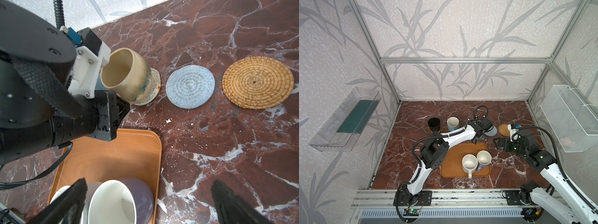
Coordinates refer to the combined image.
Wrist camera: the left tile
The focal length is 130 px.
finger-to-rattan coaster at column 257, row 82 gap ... 11 inches
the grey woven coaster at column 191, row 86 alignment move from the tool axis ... 4 inches right / 0 inches up
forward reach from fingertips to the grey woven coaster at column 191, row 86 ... 9 inches
